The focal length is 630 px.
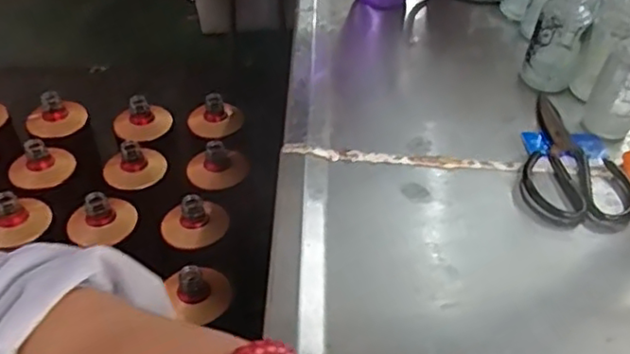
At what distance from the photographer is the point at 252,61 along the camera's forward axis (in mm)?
1926

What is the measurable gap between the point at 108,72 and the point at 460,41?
3.859 feet

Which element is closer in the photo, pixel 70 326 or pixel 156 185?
pixel 70 326

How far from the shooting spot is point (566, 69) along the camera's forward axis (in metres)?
0.712

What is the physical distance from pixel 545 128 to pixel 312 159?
0.828 ft

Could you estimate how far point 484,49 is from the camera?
871mm

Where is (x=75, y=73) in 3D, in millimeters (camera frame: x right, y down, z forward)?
(-647, -280, 1757)

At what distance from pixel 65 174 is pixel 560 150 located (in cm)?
61.6

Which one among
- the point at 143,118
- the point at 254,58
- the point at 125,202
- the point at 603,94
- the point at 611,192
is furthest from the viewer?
the point at 254,58

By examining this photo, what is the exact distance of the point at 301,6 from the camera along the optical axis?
0.803 meters

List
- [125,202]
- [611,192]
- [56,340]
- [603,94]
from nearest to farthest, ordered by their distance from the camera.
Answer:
[56,340]
[611,192]
[603,94]
[125,202]

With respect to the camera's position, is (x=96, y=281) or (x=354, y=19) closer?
(x=96, y=281)

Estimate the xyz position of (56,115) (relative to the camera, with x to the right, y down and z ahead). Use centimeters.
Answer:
(-36.4, -8.6, 91.5)

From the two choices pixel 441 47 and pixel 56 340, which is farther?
pixel 441 47

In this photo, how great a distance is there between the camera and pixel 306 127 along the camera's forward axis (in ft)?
2.058

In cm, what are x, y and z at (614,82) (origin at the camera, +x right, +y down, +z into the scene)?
(32.4, -10.2, 66.3)

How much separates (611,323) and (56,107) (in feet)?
2.520

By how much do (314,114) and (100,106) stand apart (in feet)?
4.306

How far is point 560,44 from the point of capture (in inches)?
27.88

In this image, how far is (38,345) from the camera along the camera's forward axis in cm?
26.3

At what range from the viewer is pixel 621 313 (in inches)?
24.72

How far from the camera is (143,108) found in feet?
2.953

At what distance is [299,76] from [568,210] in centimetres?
31.1
